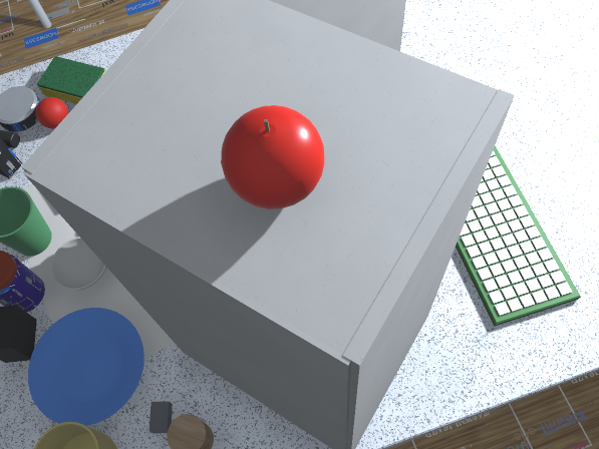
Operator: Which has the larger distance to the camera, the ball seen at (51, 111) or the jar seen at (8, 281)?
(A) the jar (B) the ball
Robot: B
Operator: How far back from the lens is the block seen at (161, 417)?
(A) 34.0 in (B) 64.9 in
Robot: A
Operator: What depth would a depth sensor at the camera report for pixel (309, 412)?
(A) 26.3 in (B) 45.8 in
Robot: A
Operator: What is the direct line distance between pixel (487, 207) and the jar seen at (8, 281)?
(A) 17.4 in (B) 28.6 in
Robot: B
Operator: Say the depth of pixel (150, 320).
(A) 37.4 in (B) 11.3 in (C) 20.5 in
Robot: A
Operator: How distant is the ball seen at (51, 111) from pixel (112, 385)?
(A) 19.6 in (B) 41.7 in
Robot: A
